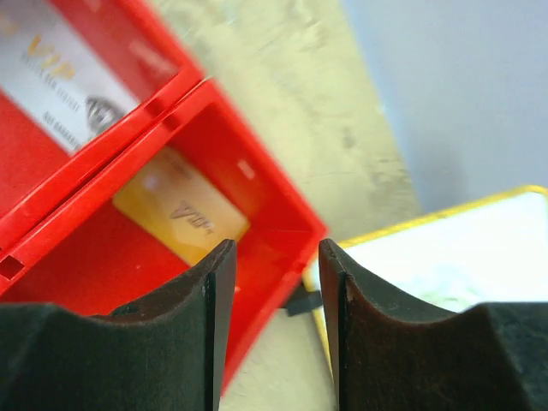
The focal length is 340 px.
Give me the depth of the surface at [354, 278]. -> 3.8 inches
Who's closer to the camera, the surface at [18, 247] or the surface at [326, 385]? -> the surface at [18, 247]
Based on this photo, what's the distance between the surface at [315, 312] and the surface at [196, 164]? -> 5.9 inches
